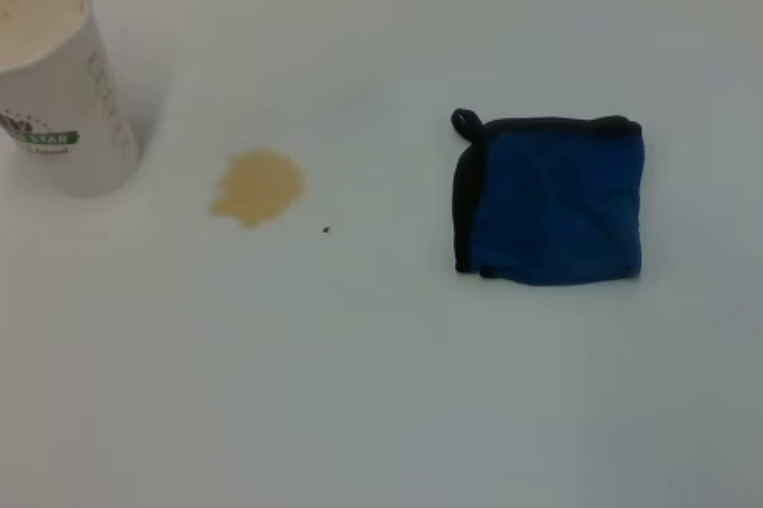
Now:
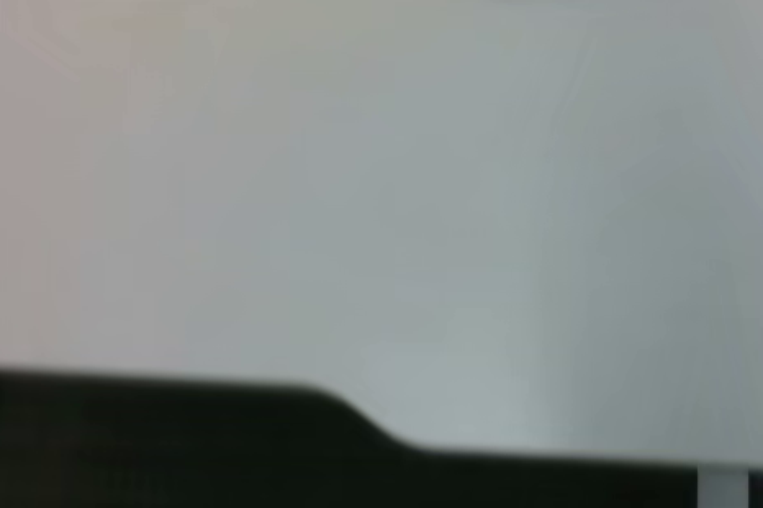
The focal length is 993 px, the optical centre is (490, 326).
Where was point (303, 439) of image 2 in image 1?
out of view
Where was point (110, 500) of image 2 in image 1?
out of view
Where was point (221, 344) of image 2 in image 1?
out of view
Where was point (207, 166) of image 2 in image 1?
[289, 429]
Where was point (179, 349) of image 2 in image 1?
out of view
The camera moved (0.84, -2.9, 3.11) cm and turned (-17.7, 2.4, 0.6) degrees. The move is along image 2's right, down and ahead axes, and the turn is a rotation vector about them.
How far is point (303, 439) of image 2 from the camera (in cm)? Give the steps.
Match in image 1: out of view, so can't triangulate
Depth by eye: about 128.6 cm
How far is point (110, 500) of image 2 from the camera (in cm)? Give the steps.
Match in image 1: out of view, so can't triangulate
Depth by eye: about 128.2 cm
